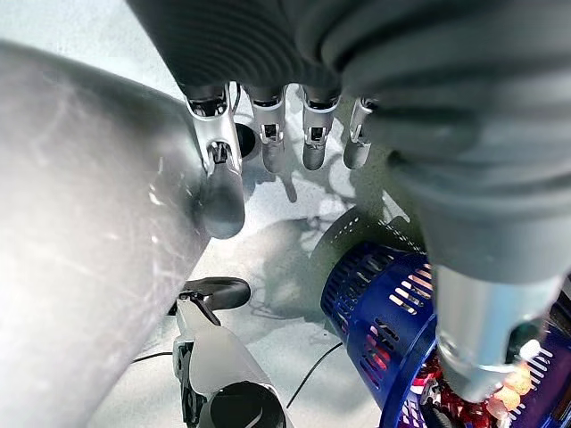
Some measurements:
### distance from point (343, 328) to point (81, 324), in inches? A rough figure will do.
Point (343, 328) and point (81, 324) sit about 19 inches from each other.

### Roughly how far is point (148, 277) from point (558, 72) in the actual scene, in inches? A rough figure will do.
A straight line from point (148, 277) to point (558, 72) would be 6 inches long.

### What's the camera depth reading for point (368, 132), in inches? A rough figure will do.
The z-distance from the camera to point (368, 132) is 3 inches.

